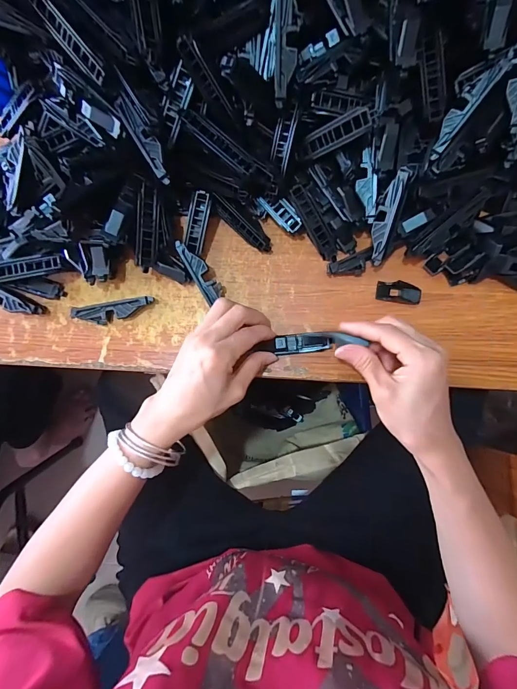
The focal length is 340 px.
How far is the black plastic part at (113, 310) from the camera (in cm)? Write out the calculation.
Endpoints: (70, 317), (154, 302)
Physical size: about 8.5 cm
Apparent size = sqrt((154 - 70)^2 + (317 - 302)^2) = 85 px
Distance = focal length * physical size / apparent size = 340 * 8.5 / 85 = 34.0 cm
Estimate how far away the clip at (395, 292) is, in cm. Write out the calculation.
Endpoints: (376, 288), (421, 295)
Physical size: about 4.5 cm
Apparent size = sqrt((421 - 376)^2 + (295 - 288)^2) = 46 px
Distance = focal length * physical size / apparent size = 340 * 4.5 / 46 = 33.3 cm
